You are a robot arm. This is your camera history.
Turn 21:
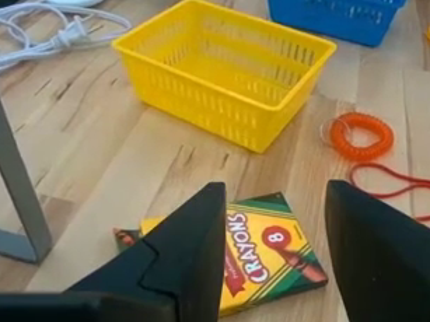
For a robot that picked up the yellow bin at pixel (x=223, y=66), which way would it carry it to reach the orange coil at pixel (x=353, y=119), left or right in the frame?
Right
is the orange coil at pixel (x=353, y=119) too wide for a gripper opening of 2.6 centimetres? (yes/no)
Yes
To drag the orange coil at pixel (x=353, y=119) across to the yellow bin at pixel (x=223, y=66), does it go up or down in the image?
Up
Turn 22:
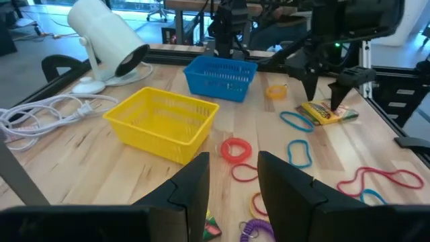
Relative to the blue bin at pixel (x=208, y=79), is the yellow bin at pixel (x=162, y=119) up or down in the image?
Down
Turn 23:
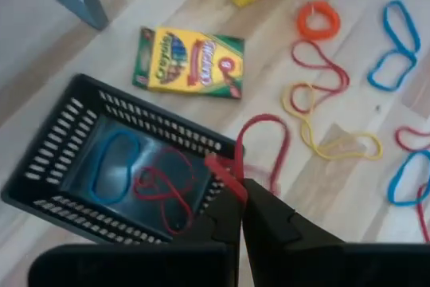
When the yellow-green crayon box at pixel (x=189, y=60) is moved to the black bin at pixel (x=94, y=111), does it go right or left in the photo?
Left
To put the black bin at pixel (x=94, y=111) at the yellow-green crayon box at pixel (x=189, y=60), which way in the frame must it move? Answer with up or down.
Up
